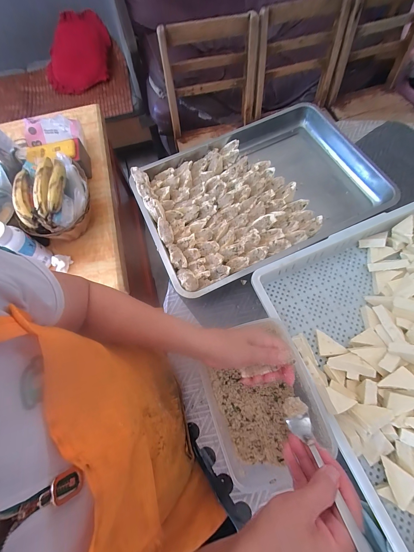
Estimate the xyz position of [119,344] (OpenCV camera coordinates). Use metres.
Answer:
(-0.119, 0.094, 0.319)

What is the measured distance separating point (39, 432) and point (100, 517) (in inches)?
2.75

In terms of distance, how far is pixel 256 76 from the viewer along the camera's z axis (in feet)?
3.335

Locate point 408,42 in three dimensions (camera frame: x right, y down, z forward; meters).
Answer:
(0.946, -1.098, 1.101)

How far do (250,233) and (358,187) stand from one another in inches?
11.68

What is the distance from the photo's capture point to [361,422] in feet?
1.106

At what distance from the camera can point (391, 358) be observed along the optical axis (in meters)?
0.357

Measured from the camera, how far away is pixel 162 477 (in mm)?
292

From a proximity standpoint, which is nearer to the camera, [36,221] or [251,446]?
[251,446]

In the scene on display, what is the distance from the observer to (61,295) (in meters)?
0.261

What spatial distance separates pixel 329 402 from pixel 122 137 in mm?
1603

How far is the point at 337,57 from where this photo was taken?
3.385 feet

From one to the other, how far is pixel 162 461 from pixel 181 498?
140 mm

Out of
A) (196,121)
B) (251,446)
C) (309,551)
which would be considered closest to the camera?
(309,551)

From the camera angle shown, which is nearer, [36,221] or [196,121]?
[36,221]

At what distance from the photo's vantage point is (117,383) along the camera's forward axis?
0.239 metres

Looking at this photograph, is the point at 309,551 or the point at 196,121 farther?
the point at 196,121

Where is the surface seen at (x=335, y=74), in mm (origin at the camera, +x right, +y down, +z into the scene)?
(591, -929, 1079)

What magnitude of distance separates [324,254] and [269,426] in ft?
1.108

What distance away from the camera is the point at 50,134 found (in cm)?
77.2

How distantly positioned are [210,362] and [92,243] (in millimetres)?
557

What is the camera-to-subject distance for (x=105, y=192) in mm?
782

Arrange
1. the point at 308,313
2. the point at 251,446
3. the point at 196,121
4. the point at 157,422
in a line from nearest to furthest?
1. the point at 157,422
2. the point at 251,446
3. the point at 308,313
4. the point at 196,121
